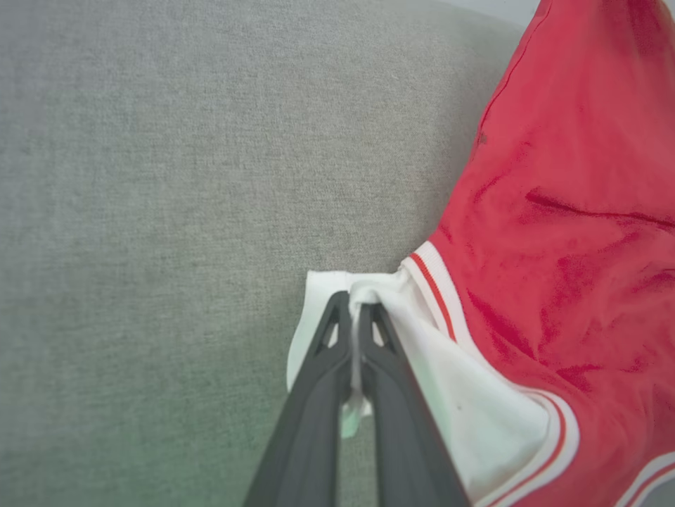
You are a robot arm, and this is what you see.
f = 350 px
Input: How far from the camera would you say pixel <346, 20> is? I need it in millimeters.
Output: about 237 millimeters
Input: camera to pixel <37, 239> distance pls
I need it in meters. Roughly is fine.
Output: about 0.13 meters
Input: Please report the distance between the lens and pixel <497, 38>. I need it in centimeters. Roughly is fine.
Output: about 27 centimeters
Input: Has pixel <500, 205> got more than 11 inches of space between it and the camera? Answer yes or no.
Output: no
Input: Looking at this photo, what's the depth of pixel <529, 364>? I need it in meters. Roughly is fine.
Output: about 0.15 meters
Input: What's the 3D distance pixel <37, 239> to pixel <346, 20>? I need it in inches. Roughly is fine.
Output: about 9 inches
